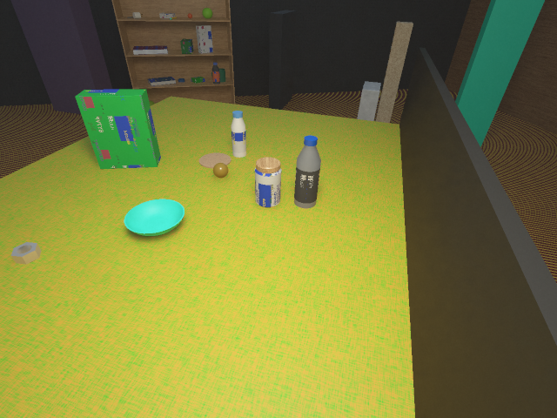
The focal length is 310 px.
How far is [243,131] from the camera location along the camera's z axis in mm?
947

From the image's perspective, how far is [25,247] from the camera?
61.3 centimetres

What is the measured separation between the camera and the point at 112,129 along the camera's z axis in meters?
0.842

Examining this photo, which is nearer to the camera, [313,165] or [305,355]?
[305,355]

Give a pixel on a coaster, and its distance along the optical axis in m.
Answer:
[213, 159], 0.962 m

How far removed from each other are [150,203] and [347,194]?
496 millimetres

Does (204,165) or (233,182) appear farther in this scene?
(204,165)

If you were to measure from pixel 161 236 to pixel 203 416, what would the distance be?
37.9 centimetres

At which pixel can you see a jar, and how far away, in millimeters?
(267, 182), 720 millimeters

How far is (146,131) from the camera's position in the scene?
858mm

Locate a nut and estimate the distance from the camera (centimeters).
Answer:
(26, 252), 59.3 centimeters

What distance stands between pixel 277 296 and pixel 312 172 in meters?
0.299

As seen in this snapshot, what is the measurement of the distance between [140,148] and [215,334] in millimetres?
615

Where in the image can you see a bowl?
[154, 217]

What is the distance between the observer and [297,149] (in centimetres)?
104.9

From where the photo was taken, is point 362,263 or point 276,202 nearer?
point 362,263

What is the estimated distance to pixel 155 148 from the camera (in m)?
0.911

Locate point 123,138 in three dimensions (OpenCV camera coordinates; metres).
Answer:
(-0.430, -0.196, 0.859)

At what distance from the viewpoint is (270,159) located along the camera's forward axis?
0.736m

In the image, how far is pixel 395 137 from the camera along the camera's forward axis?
1.158 m

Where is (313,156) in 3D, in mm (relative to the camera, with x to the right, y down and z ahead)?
(79, -118, 698)
